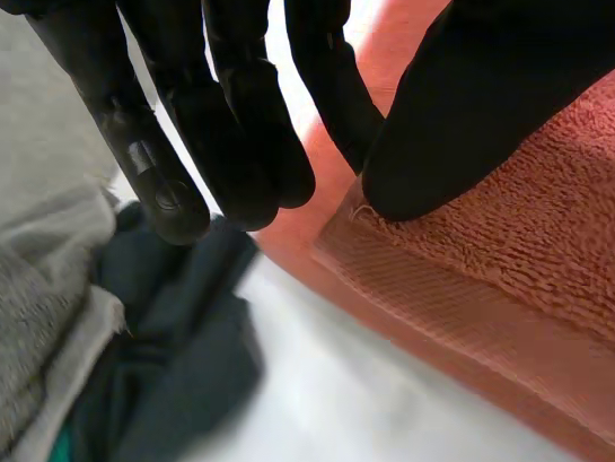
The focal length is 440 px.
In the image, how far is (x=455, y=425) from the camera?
16.1 centimetres

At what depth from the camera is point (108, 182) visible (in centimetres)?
62.9

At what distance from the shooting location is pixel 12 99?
1.774 ft

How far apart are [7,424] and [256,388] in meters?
0.134

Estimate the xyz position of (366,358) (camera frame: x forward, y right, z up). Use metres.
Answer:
(0.197, 0.026, -0.057)

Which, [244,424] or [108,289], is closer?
[244,424]

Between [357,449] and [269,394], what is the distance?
0.059 meters

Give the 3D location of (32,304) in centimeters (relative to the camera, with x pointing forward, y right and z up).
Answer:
(23.2, -14.7, -3.9)

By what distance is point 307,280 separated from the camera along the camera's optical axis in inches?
9.63

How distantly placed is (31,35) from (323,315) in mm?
539

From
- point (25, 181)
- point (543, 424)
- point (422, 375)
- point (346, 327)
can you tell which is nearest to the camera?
point (543, 424)

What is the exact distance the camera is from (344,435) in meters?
0.187

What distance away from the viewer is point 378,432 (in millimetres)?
178

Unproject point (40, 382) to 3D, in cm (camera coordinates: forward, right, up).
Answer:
(23.8, -14.7, -8.3)

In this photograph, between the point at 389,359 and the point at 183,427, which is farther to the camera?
the point at 183,427

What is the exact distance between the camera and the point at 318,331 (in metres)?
0.222

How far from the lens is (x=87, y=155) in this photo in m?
0.606

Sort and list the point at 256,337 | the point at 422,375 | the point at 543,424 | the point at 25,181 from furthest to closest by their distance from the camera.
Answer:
the point at 25,181, the point at 256,337, the point at 422,375, the point at 543,424

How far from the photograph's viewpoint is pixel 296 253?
0.260 metres

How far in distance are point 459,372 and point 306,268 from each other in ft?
0.345

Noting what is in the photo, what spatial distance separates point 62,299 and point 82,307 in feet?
0.049

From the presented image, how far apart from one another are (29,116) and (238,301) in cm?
46.5

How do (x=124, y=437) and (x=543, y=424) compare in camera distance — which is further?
(x=124, y=437)
